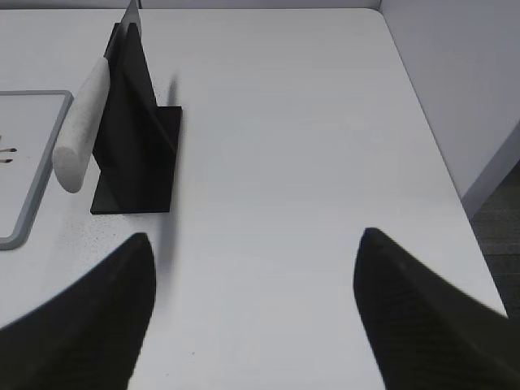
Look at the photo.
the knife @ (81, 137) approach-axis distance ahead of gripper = 159 mm
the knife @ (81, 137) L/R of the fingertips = left
